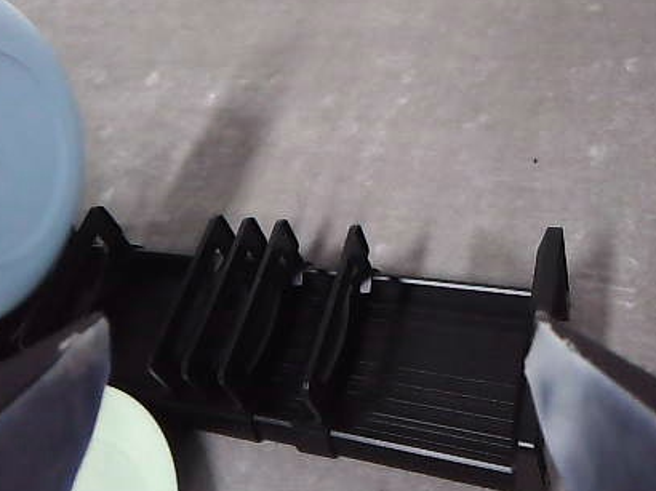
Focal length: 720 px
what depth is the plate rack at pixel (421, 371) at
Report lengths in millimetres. 434
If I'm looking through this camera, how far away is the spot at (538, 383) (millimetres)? 129
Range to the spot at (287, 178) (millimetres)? 565
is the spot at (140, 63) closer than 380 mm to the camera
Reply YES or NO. NO.
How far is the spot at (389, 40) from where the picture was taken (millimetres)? 620
